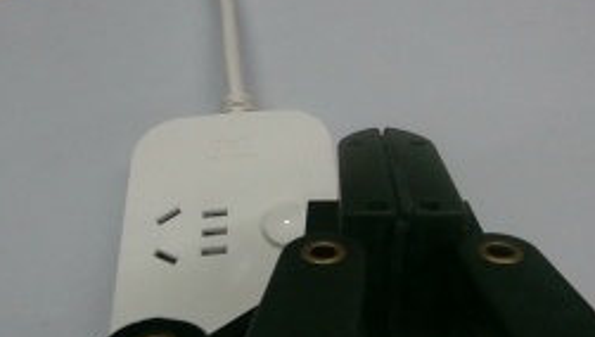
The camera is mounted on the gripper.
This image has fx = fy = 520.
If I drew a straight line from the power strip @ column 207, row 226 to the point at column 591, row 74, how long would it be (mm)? The distance is about 186 mm.
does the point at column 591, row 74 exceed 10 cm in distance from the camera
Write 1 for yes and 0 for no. 1
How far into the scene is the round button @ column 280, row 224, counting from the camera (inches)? It's roughly 6.3 in from the lens.
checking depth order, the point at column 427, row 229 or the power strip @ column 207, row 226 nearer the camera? The point at column 427, row 229 is closest.
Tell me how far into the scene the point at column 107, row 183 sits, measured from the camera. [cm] The depth is 21.1 cm.
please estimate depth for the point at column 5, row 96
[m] 0.244 m from the camera.
